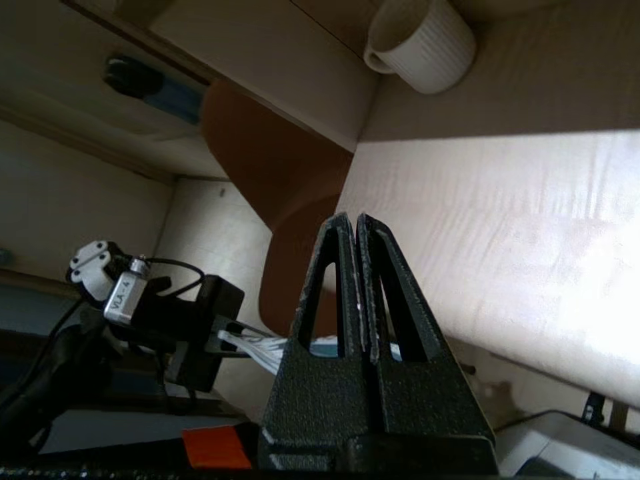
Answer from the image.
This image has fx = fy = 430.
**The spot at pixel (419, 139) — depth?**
approximately 533 mm

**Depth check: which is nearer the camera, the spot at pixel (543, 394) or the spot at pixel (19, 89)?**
the spot at pixel (543, 394)

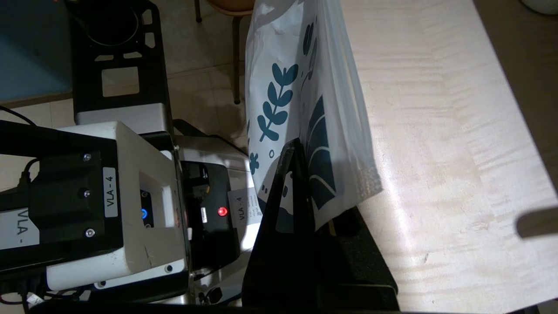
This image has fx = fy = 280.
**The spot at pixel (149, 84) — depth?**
approximately 503 mm

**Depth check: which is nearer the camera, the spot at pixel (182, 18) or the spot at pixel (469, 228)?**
the spot at pixel (469, 228)

